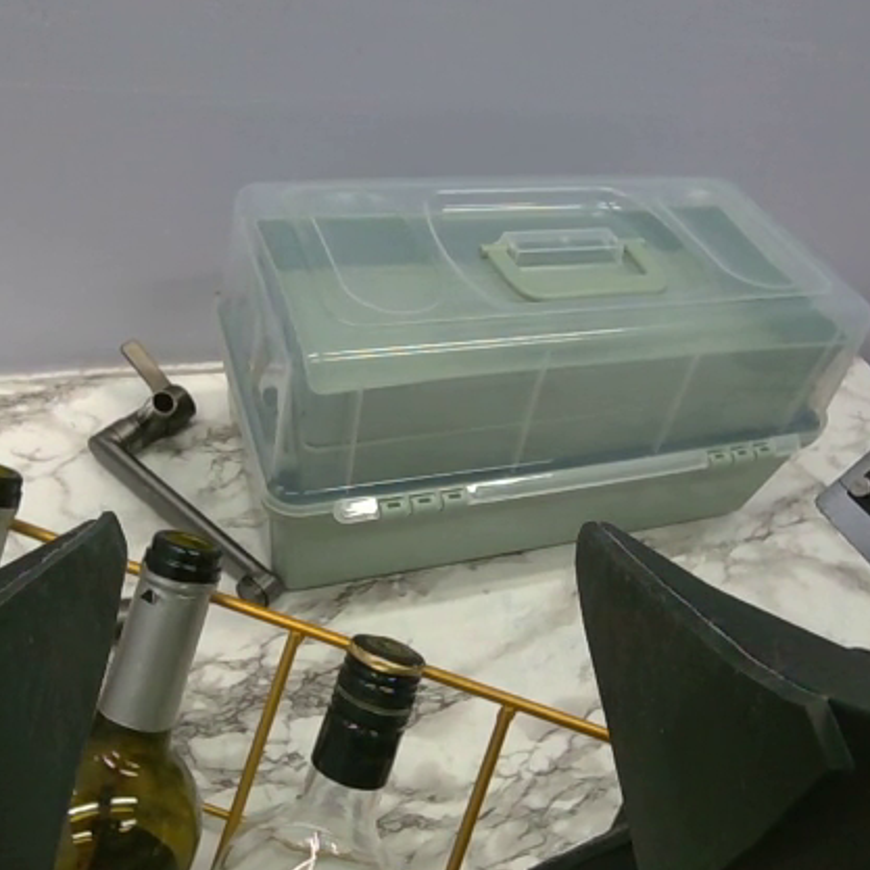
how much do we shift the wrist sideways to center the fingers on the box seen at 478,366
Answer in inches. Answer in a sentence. Taken left-right from the claw, the box seen at 478,366 is located 2 inches to the right.
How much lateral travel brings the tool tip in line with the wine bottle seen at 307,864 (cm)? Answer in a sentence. Measured sideways from the fingers, the position of the wine bottle seen at 307,864 is 2 centimeters to the left.
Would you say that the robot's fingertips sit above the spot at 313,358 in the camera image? No.
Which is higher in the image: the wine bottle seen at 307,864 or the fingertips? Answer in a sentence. In the image, the fingertips appear higher than the wine bottle seen at 307,864.
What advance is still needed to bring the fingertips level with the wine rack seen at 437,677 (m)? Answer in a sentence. The fingertips would come level with the wine rack seen at 437,677 after a forward move of 0.05 meters.
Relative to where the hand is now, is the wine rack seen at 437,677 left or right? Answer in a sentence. In the photo, the wine rack seen at 437,677 is found to the right of the gripper.
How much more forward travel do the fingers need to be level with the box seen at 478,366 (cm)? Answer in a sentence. Counting only the direction the gripper points, the box seen at 478,366 is ahead of the jaw tips by 24 centimeters.
